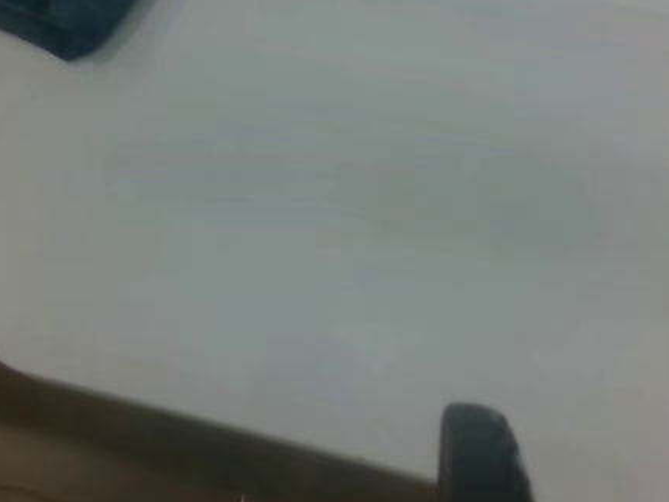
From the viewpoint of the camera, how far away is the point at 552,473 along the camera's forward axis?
14.47 inches

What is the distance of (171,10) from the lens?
0.439 m

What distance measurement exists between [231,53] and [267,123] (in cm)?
4.1

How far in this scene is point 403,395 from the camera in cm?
38.1

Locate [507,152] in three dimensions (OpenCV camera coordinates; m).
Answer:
(0.074, -0.042, 0.406)

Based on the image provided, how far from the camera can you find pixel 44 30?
0.441m

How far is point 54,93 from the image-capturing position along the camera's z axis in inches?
17.01

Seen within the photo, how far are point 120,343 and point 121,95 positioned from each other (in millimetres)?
115

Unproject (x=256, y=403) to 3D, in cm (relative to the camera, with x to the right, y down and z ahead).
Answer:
(-3.2, 6.2, 38.5)

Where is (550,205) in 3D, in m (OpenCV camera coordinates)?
(0.090, -0.019, 0.398)

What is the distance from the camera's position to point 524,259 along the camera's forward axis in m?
0.392

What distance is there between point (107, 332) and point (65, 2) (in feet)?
0.533

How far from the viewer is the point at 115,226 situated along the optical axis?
41.2 cm

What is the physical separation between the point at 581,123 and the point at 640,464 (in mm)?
142

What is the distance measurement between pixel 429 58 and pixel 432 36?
1.1 centimetres

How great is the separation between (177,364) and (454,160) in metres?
0.146

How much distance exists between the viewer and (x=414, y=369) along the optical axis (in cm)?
38.3

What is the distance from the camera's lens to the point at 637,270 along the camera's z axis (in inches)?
15.24
